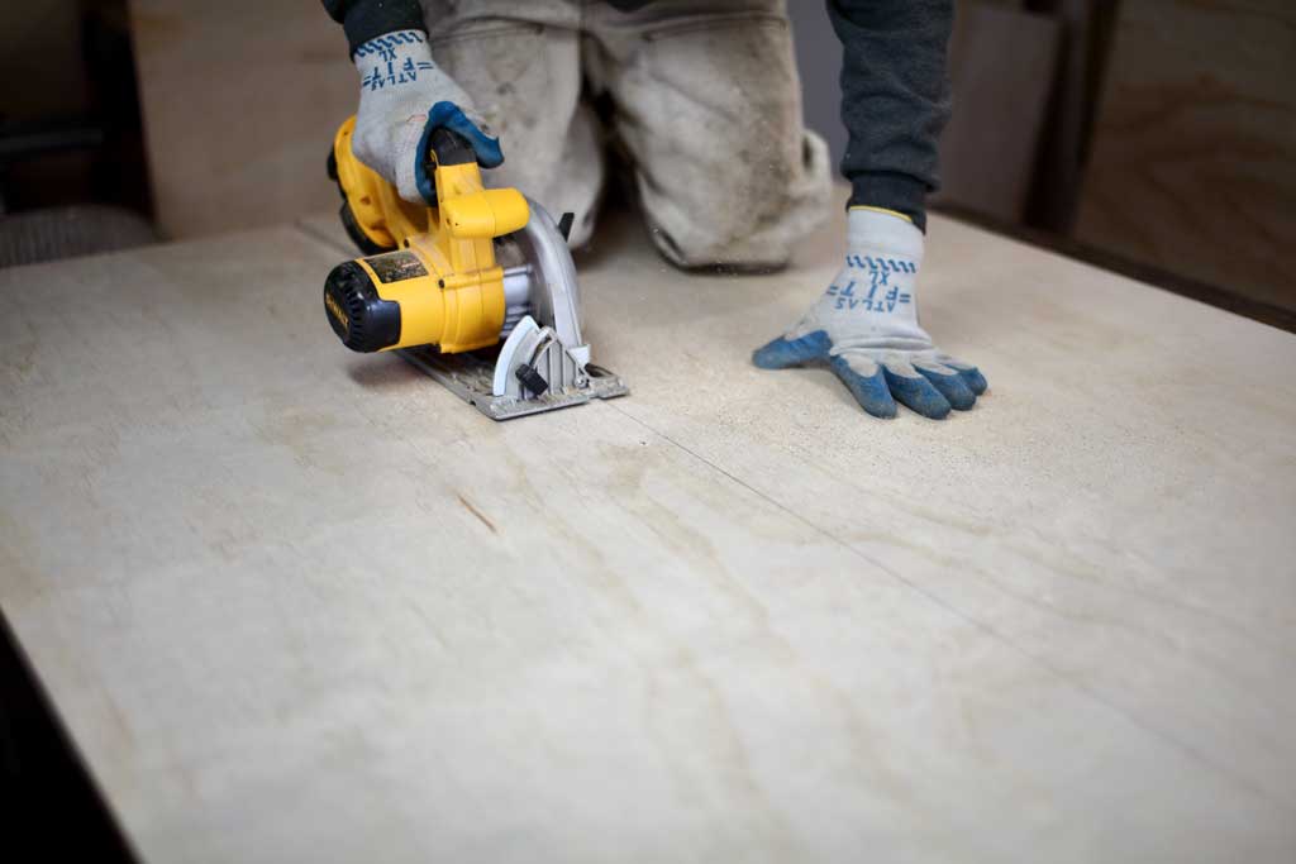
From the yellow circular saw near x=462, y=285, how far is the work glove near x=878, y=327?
approx. 37 cm
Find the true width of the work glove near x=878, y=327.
approx. 14 cm
